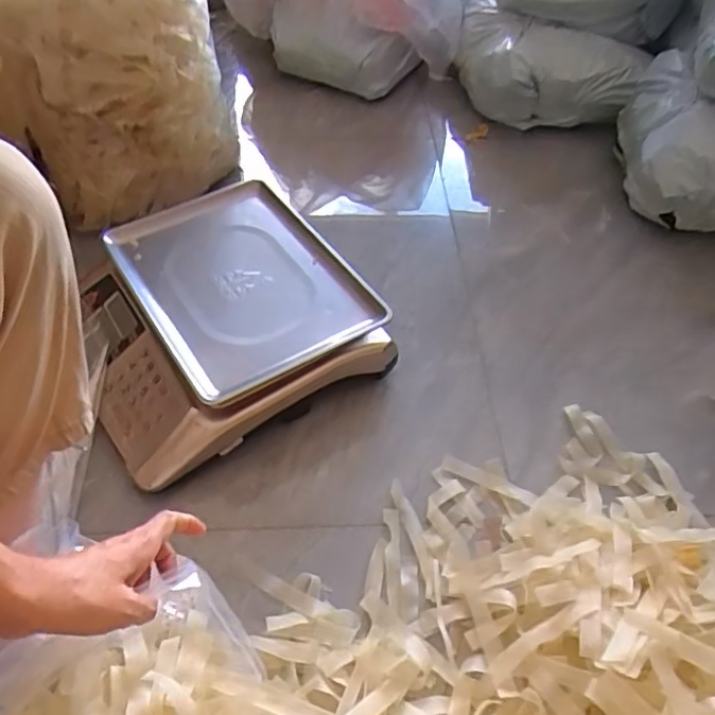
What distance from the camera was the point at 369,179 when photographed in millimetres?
1353

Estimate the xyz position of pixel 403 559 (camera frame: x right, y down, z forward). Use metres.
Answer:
(0.048, 0.210, 0.644)

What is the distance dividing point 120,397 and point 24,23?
1.477 feet

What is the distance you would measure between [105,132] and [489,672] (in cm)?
79.3

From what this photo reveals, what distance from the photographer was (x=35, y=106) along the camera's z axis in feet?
2.653

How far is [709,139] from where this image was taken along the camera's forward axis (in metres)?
0.838

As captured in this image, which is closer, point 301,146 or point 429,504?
point 429,504

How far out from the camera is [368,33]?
1114 millimetres

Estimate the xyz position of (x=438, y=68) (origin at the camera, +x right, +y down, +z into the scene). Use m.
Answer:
(0.160, -0.569, 1.221)

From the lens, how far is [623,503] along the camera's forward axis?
2.170 feet

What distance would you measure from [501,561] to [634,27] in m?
0.947

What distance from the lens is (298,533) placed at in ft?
2.180

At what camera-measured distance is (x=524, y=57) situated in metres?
1.044

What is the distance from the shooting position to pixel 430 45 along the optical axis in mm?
1163

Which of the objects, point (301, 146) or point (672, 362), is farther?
point (301, 146)

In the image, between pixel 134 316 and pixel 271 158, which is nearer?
pixel 134 316

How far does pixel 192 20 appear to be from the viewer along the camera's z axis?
0.841m

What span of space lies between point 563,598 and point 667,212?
2.007 feet

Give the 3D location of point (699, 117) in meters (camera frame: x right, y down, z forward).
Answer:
(0.464, -0.326, 0.841)

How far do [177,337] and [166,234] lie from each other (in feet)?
0.611

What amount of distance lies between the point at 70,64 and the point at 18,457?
0.557 m

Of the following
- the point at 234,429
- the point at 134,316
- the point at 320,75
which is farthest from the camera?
the point at 320,75

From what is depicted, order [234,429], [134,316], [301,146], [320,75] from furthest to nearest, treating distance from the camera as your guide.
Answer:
[301,146] > [320,75] > [134,316] > [234,429]
